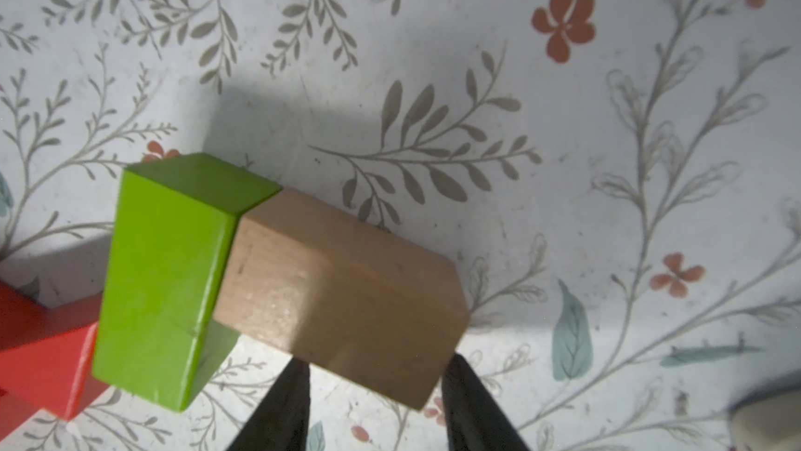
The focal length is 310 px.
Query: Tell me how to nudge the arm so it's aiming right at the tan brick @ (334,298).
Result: left by 0.5 inches, up by 1.3 inches
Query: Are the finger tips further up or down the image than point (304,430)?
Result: up
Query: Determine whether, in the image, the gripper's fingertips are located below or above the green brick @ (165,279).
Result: below
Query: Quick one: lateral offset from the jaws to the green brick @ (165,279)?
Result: left by 2.2 inches
